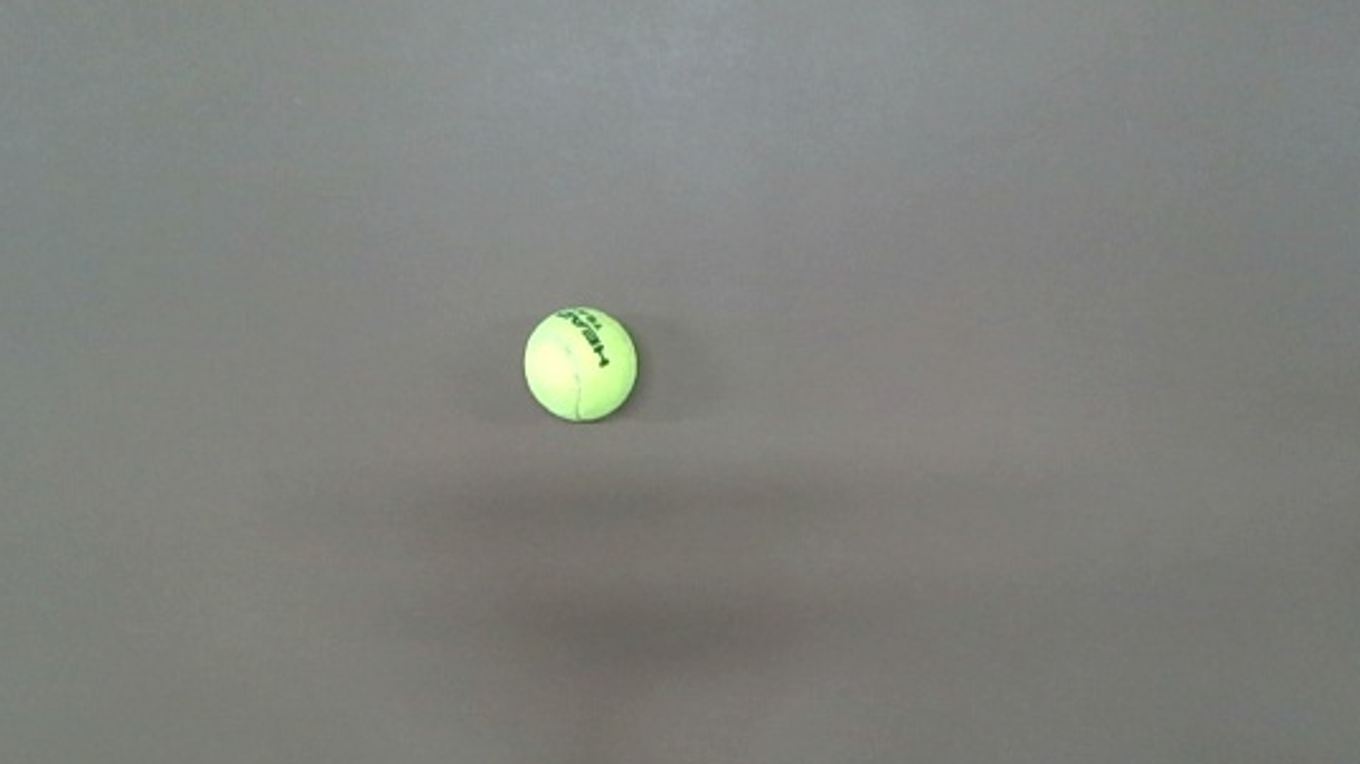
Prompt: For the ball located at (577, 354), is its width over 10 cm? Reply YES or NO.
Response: NO

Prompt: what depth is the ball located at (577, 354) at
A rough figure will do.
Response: 22 in

